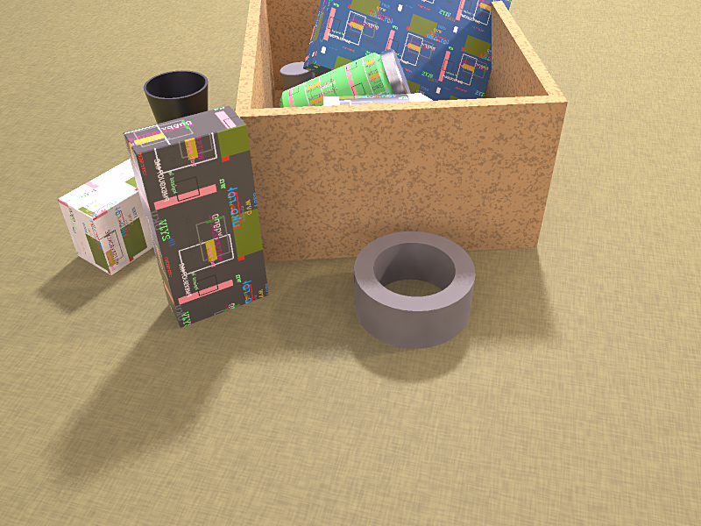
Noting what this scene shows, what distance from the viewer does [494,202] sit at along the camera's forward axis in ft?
2.234

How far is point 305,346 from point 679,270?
39.0 cm

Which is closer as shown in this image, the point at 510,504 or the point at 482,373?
the point at 510,504

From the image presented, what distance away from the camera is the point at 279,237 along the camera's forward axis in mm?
692

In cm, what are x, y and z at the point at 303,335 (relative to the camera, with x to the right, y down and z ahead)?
(-4.4, 6.7, 63.1)

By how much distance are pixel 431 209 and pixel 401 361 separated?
0.165m

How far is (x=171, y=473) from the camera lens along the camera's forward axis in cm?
52.3

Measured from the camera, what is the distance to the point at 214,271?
620 millimetres

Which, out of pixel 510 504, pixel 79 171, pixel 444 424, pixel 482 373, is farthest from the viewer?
pixel 79 171

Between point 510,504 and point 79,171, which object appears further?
point 79,171

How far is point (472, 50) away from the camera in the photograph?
0.805 meters

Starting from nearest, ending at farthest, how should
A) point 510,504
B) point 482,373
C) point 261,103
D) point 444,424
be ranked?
point 510,504 → point 444,424 → point 482,373 → point 261,103

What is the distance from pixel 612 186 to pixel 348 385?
43.1 centimetres

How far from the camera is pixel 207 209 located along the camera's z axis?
57.6cm

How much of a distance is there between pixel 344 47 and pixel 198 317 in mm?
345

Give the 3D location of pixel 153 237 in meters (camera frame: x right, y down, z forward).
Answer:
(-0.171, -0.022, 0.589)

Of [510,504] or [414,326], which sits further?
[414,326]

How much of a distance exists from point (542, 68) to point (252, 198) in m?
0.313

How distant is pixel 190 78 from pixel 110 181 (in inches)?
9.40

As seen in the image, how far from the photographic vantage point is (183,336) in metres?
0.633

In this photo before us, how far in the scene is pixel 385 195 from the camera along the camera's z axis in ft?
2.187

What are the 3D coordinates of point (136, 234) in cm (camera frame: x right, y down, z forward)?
(-22.3, -3.0, 70.4)

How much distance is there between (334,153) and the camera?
632 mm
